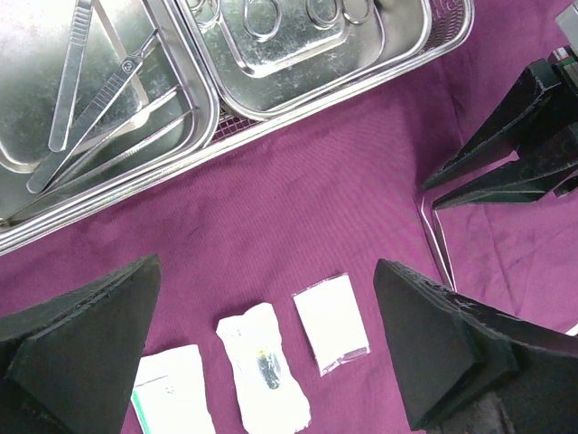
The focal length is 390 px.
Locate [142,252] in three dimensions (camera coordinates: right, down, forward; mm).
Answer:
(-100, 24, 259)

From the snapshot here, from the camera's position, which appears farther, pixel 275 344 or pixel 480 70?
pixel 480 70

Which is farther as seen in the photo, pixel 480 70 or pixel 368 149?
pixel 480 70

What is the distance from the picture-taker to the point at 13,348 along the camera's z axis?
65mm

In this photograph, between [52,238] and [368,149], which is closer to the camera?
[52,238]

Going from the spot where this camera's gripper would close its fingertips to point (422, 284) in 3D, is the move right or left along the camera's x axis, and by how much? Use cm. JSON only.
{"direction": "right", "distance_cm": 4.7}

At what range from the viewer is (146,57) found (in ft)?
0.81

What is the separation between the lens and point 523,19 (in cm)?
35.8

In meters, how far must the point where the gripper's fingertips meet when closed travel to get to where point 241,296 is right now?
0.14

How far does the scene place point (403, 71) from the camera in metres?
0.25

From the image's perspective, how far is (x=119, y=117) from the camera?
0.791 ft

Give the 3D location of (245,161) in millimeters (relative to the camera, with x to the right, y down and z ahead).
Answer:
(-32, -40, 278)

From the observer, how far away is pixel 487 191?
29.0 cm

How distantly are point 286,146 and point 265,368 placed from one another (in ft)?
0.55

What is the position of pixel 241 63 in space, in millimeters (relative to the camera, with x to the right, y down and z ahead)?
(-33, -106, 267)

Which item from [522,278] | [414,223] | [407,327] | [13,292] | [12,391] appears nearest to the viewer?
[12,391]

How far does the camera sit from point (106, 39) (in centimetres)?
23.7

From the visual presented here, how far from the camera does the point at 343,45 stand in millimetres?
293

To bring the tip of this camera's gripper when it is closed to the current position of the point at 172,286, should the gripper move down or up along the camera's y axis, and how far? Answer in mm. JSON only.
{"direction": "down", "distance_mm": 28}

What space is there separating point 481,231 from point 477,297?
0.06m

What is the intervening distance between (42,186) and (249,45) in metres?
0.16

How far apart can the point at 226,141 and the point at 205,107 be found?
3.6cm

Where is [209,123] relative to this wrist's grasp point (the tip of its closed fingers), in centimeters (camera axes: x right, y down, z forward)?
(-3.6, -7.4, 7.1)

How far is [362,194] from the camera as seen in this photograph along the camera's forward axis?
0.31m

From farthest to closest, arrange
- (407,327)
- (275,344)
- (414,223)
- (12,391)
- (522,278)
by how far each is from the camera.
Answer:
1. (522,278)
2. (414,223)
3. (275,344)
4. (407,327)
5. (12,391)

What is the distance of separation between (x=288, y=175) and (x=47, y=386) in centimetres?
23.0

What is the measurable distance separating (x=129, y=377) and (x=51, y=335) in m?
0.05
